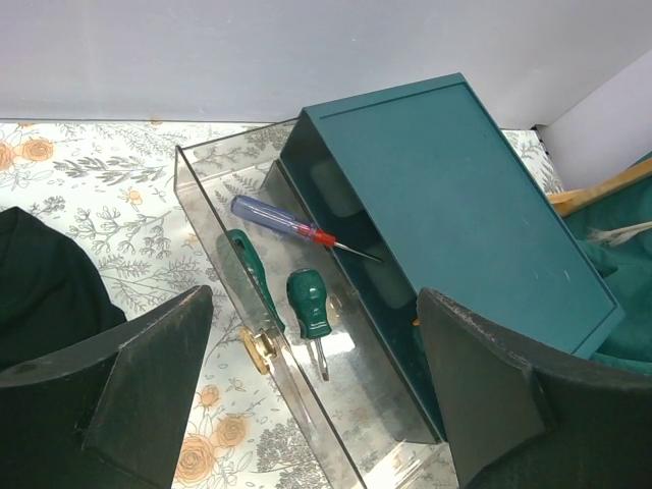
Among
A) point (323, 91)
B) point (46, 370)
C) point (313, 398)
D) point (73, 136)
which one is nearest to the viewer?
point (46, 370)

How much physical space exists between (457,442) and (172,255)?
37.3cm

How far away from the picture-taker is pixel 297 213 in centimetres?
41.3

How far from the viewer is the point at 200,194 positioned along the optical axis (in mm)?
306

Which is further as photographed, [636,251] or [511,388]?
[636,251]

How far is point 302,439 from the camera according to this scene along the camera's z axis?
40.7 centimetres

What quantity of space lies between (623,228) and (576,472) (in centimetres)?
64.6

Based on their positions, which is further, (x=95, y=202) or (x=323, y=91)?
(x=323, y=91)

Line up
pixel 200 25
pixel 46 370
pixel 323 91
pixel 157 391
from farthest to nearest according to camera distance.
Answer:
pixel 323 91, pixel 200 25, pixel 157 391, pixel 46 370

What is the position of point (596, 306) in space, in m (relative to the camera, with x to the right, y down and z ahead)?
(0.291, 0.060, 0.412)

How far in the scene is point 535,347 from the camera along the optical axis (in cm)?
8.8

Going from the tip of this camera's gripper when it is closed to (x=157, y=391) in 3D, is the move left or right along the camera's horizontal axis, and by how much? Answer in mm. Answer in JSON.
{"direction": "left", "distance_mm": 39}

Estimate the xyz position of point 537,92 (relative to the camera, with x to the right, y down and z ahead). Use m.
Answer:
(0.388, -0.276, 0.700)

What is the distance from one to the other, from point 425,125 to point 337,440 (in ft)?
1.01

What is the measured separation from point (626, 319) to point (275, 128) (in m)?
0.48

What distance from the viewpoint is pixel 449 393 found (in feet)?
0.38

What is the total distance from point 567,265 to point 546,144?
508mm

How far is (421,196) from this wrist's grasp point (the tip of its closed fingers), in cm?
25.3

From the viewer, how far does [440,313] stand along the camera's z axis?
0.409ft

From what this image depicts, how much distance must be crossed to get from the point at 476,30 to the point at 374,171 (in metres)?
0.30

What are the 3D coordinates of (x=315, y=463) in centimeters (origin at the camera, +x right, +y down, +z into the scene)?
(-0.3, 21.8, 40.3)

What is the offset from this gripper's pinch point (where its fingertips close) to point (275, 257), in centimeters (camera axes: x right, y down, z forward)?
(-4.4, -0.8, 28.1)

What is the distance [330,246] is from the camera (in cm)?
39.4

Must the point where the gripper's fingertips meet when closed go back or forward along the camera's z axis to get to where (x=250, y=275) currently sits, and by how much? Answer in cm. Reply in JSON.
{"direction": "forward", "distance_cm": 14.3}

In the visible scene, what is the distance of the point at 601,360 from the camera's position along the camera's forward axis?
46.8 centimetres

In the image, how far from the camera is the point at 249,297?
12.27 inches
